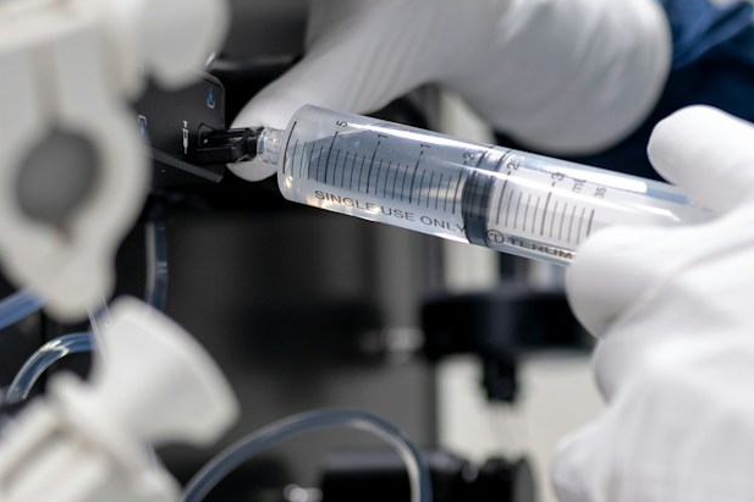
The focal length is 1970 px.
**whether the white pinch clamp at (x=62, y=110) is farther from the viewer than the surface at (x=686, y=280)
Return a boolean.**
false

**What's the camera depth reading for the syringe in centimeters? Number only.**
51

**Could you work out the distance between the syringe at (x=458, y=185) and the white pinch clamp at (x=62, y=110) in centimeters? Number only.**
21

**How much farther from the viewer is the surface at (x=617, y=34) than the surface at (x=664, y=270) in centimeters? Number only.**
25

